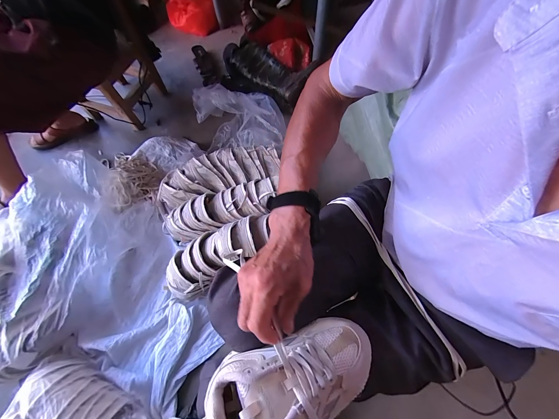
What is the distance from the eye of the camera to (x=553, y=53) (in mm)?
123

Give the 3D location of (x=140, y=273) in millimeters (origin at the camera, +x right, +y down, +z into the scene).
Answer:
(-504, 233, 889)

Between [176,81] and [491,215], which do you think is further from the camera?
[176,81]

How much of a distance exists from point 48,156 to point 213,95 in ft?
2.55

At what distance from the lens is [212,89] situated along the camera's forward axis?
113.3cm

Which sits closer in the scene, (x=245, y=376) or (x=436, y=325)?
(x=245, y=376)

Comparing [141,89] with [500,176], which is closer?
[500,176]

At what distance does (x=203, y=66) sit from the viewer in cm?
126.4

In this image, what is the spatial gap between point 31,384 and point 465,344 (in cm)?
97.2

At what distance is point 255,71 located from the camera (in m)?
1.18

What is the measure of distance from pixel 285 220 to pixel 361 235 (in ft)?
0.49

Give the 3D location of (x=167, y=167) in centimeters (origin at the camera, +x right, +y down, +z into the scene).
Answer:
(-47.1, -17.9, 103.8)

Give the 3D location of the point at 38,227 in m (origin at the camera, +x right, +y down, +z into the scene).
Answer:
(-0.747, 0.055, 0.762)

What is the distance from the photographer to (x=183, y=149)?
108.1 cm

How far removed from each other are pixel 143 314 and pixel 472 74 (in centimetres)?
95.9

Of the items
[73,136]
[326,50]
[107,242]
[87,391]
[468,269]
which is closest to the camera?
[468,269]

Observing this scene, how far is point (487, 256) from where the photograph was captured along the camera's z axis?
215 millimetres

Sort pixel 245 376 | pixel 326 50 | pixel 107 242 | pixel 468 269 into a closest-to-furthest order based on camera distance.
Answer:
1. pixel 468 269
2. pixel 245 376
3. pixel 107 242
4. pixel 326 50

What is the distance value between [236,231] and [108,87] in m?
0.74

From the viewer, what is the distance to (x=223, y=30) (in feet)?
4.65

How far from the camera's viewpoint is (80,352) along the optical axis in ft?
2.48

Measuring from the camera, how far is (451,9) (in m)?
0.19

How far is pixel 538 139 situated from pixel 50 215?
1074 millimetres
